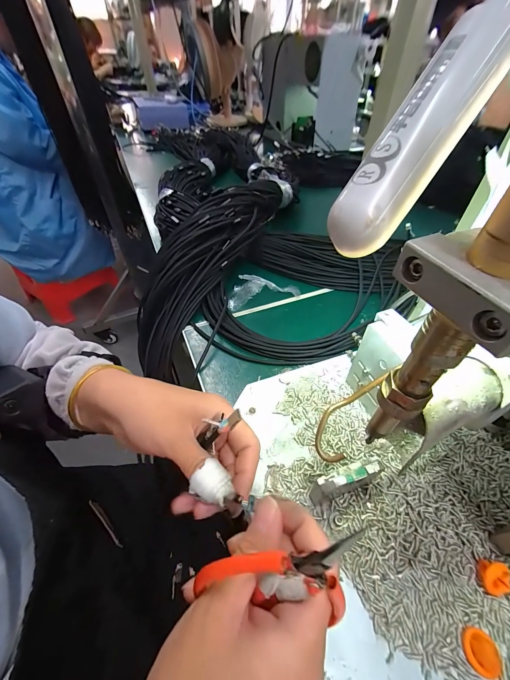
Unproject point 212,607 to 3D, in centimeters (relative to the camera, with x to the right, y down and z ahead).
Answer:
(-1.8, 12.0, 12.7)

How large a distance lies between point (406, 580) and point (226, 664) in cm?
13.6

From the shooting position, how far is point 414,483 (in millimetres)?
217

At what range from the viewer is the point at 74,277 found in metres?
1.474

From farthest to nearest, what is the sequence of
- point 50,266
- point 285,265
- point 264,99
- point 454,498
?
point 50,266 > point 264,99 > point 285,265 > point 454,498

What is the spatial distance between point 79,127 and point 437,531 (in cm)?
125.7

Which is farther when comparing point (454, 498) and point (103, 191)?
point (103, 191)

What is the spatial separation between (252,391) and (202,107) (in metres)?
1.527

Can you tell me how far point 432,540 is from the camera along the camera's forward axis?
0.636ft

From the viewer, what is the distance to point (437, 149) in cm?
9.0

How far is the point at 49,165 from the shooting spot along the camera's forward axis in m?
1.103

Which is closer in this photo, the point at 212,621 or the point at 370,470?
the point at 212,621

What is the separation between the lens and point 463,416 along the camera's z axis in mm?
137

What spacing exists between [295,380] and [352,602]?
172 millimetres

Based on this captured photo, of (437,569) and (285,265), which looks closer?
(437,569)

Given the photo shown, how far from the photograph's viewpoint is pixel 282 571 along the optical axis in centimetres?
11.4

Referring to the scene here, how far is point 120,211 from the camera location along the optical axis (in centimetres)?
108.0

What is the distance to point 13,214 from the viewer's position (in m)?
1.089

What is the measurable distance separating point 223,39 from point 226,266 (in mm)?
1334

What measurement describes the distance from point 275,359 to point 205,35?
129.5 centimetres

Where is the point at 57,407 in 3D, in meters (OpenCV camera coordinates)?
(-0.153, 0.053, 0.226)

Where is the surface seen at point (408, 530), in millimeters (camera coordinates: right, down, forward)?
(112, 138, 198)

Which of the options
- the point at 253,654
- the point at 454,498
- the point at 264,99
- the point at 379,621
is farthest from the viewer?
the point at 264,99
